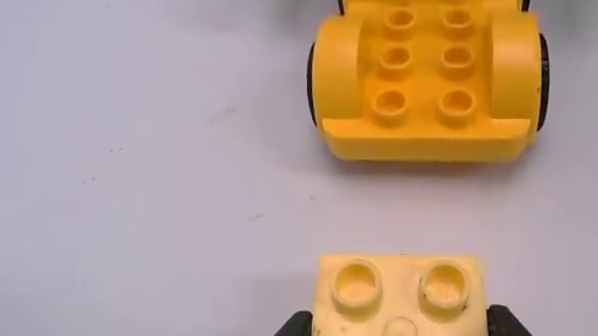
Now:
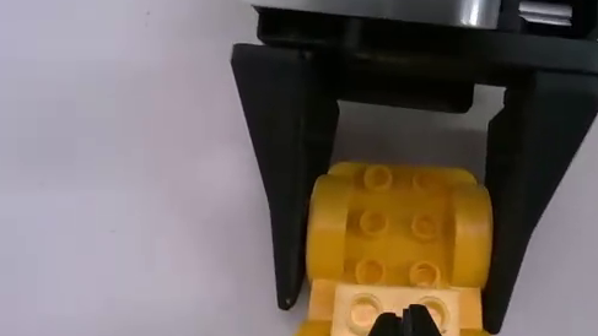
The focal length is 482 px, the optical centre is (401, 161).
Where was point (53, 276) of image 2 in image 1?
[112, 67]
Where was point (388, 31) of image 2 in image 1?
out of view
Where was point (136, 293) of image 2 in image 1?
[185, 74]
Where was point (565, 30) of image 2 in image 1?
out of view
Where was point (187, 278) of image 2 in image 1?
[232, 61]
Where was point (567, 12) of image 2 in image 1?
out of view
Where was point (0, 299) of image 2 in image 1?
[68, 84]
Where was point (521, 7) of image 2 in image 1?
out of view
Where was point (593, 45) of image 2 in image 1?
moved
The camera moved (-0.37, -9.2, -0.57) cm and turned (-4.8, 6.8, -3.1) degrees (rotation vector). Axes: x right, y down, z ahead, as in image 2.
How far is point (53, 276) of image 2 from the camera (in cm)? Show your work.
In image 1: (112, 67)
Lens distortion: small
With the camera's turn undone = (112, 67) rotated by (4.8, -6.8, 3.1) degrees = (27, -5)
Parallax in y = -5 − 276 = -281 px
Pixels from centre = -5 − 161 = -166 px
Depth = (focal length × move down − pixels from centre × move ahead) / parallax = (482 × (-9.2) − (-166) × (-0.57)) / (-281) = (-4434.4 − 94.62) / (-281) = -4529.02 / (-281) = 16.1 cm
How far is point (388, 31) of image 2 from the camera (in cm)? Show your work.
In image 1: out of view, so can't triangulate
Estimated depth ≈ 12.6 cm
